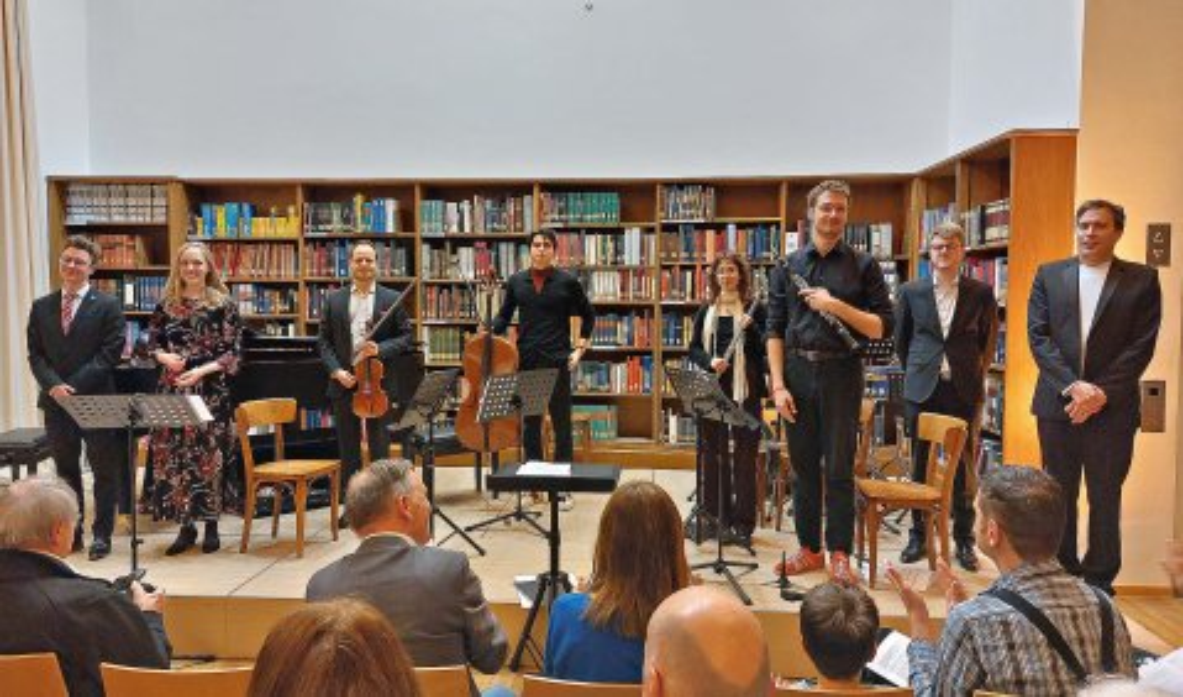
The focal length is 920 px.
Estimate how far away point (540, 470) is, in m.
3.469
